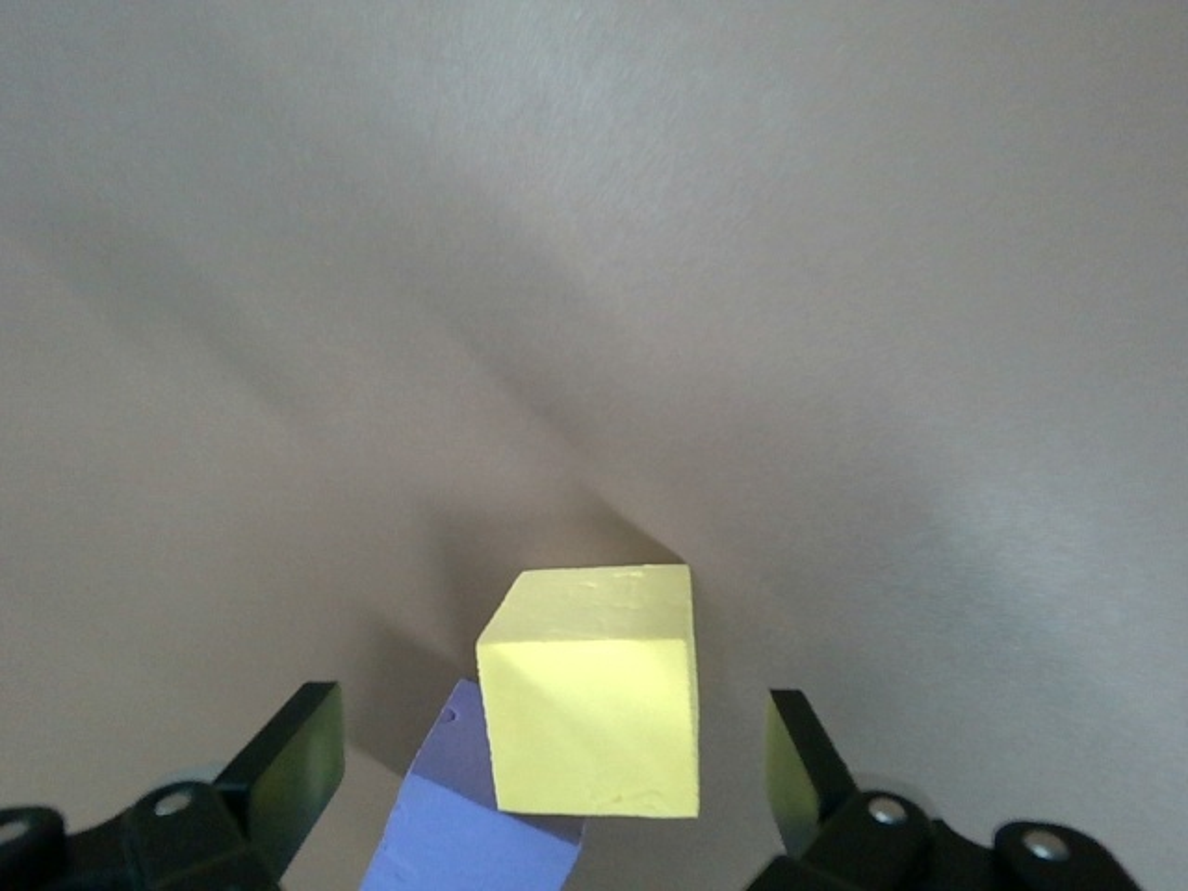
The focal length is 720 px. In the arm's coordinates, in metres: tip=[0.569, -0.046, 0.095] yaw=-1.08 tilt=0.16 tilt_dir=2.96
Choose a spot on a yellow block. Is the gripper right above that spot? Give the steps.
Yellow block: pixel (587, 659)
Going straight down, the gripper lands at: (583, 622)
Error right in the image ≈ 0.002 m
Error up in the image ≈ -0.008 m
Image right, in the arm's axes = (cos(yaw), sin(yaw)) = (cos(-1.08), sin(-1.08)) = (0.471, -0.882)
Image up, in the arm's axes = (-sin(yaw), cos(yaw)) = (0.882, 0.471)
Move = error right · image right + error up · image up = 0.002 · (0.471, -0.882) + (-0.008) · (0.882, 0.471) = (-0.006, -0.006) m
Goal = tip + move = (0.569, -0.046) + (-0.006, -0.006) = (0.563, -0.052) m
Length of the move = √((-0.006)² + (-0.006)²) = 0.008 m
Lined up (within 0.02 m)? 0.008 < 0.02, so yes
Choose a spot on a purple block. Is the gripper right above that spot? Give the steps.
Purple block: pixel (448, 839)
Going straight down, the gripper lands at: (583, 622)
Error right in the image ≈ -0.044 m
Error up in the image ≈ -0.073 m
Image right, in the arm's axes = (cos(yaw), sin(yaw)) = (cos(-1.08), sin(-1.08)) = (0.471, -0.882)
Image up, in the arm's axes = (-sin(yaw), cos(yaw)) = (0.882, 0.471)
Move = error right · image right + error up · image up = -0.044 · (0.471, -0.882) + (-0.073) · (0.882, 0.471) = (-0.085, 0.004) m
Goal = tip + move = (0.569, -0.046) + (-0.085, 0.004) = (0.484, -0.042) m
Length of the move = √((-0.085)² + 0.004²) = 0.085 m
Lined up (within 0.02 m)? 0.085 ≥ 0.02, so no
